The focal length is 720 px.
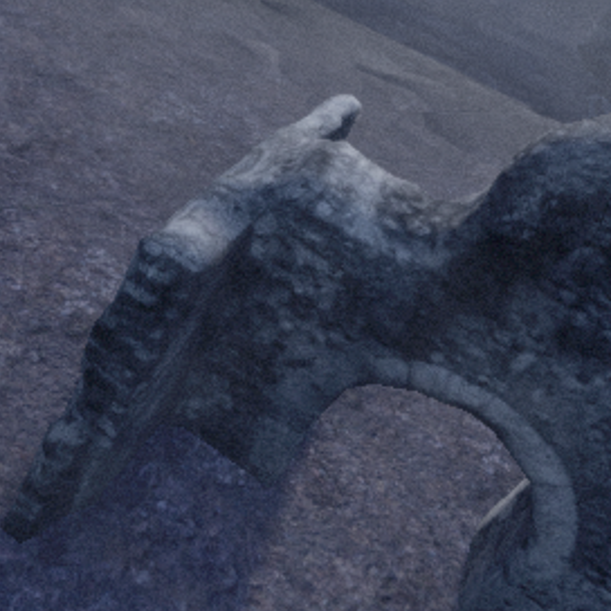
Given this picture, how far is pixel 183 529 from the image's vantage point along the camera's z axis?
168 inches

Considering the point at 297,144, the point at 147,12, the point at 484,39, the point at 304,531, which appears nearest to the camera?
the point at 297,144

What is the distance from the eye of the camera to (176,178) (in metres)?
6.91

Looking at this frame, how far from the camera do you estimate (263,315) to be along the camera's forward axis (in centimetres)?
406

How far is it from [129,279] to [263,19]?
960cm

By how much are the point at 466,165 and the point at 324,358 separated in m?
6.87

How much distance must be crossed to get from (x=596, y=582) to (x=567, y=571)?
0.45ft

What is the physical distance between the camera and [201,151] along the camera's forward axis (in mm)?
7504

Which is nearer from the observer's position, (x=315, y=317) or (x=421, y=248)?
(x=421, y=248)

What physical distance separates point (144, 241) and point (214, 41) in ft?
25.0

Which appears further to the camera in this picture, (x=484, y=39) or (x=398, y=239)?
(x=484, y=39)

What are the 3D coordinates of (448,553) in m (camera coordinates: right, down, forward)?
(0.85, 1.53, 5.07)

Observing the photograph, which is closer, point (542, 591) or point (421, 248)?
point (421, 248)

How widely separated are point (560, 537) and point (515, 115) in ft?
33.3

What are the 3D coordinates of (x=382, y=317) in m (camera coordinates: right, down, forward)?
(0.37, 0.04, 3.86)

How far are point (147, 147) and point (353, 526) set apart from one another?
420cm

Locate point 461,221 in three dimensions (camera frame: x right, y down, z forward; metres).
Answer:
(0.74, -0.45, 3.73)

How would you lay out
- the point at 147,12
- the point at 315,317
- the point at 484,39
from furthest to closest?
the point at 484,39
the point at 147,12
the point at 315,317

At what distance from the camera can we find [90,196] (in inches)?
240

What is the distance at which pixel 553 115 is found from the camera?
45.5 ft

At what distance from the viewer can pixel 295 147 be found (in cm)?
423

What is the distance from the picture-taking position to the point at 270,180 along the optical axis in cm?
382

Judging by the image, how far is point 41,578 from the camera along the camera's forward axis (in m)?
3.67
